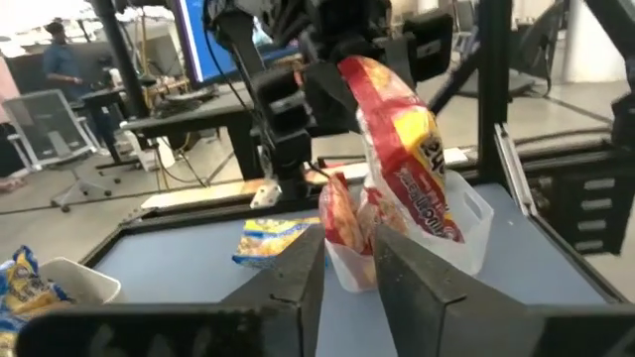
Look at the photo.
How far are the pincers' tips from the yellow-and-blue packet seen at (270, 234)?
[a] 303.4 cm
[b] 76.9 cm
[c] 38.7 cm
[d] 152.8 cm
[c] 38.7 cm
